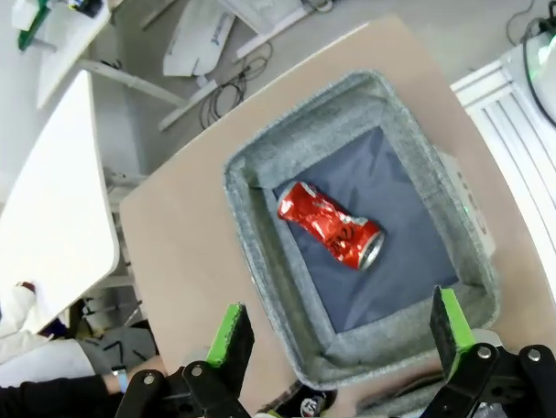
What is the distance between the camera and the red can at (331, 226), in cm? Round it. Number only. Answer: 36
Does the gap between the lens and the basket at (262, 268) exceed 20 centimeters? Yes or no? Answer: yes
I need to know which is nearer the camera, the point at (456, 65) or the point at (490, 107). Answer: point at (490, 107)
